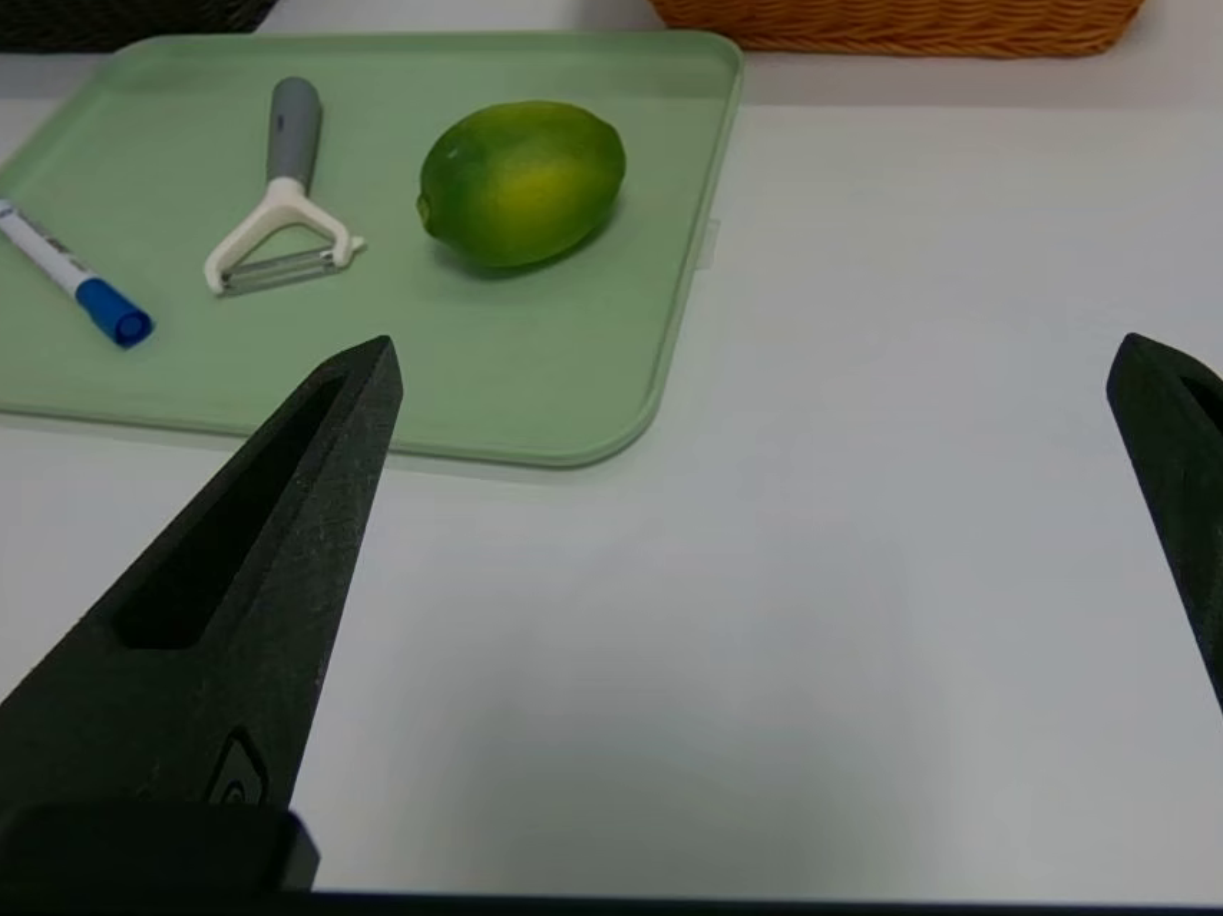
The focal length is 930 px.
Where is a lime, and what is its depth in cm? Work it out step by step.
Pixel: (526, 165)
Edges: (419, 197), (624, 170)
Apparent size = sqrt((624 - 419)^2 + (197 - 170)^2) = 207 px
Real size ≈ 8.1 cm
Depth = focal length * real size / apparent size = 930 * 8.1 / 207 = 36.4 cm
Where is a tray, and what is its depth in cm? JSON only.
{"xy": [532, 347], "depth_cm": 37.1}
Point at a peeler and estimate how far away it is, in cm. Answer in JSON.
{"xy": [284, 208], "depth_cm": 42.8}
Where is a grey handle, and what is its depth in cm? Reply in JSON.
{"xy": [297, 101], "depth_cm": 46.5}
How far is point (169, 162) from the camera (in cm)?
48.2
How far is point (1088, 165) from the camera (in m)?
0.40
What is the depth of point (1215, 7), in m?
0.46
